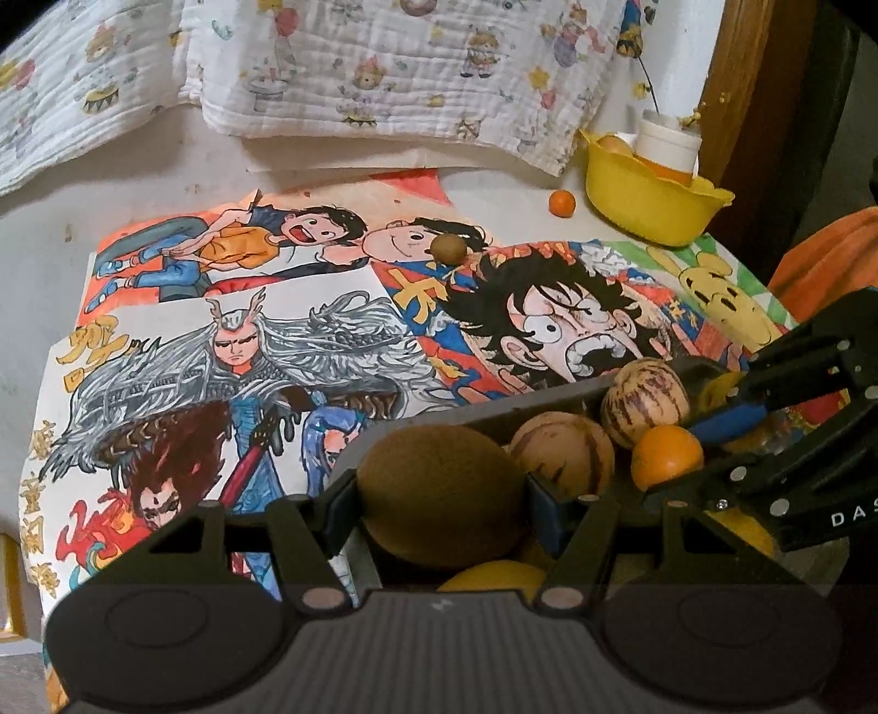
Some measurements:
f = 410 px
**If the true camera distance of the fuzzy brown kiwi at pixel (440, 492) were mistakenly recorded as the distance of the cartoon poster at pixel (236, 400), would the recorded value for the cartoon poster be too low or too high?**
too low

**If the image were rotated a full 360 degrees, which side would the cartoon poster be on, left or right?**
left

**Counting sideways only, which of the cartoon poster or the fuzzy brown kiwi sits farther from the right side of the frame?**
the cartoon poster

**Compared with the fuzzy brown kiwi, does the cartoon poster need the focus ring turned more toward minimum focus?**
no

